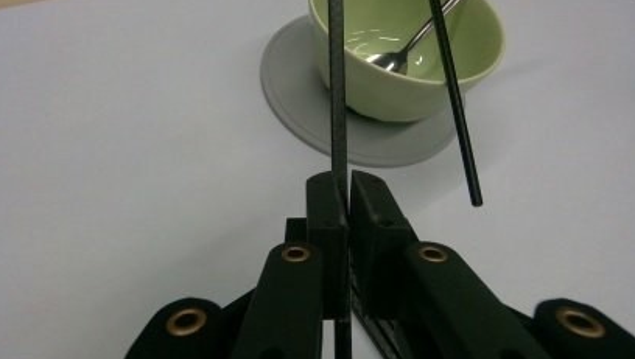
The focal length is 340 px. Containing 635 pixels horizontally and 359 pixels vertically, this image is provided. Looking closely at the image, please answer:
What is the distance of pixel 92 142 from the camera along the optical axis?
20.1cm

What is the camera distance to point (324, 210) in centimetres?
8.4

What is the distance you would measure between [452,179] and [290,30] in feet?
0.56

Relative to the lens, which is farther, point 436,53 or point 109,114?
point 436,53

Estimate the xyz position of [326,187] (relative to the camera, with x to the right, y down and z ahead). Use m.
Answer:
(0.002, 0.002, 0.095)

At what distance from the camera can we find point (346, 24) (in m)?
0.25

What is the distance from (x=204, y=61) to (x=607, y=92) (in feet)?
1.16

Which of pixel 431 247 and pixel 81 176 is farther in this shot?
pixel 81 176

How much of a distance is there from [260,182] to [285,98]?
67 millimetres

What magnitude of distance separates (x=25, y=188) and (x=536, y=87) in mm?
380

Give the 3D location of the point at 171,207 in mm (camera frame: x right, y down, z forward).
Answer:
(-83, 16, 189)

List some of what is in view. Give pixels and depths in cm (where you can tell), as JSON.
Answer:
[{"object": "rod", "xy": [336, 108]}, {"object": "spoon", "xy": [399, 56], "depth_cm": 23.0}]

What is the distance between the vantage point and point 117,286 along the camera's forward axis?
0.17 meters

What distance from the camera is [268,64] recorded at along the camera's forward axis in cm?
25.0

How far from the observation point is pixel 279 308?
56 millimetres

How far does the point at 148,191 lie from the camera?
7.54 inches

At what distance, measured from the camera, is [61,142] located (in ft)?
0.65

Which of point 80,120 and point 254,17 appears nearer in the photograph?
point 80,120
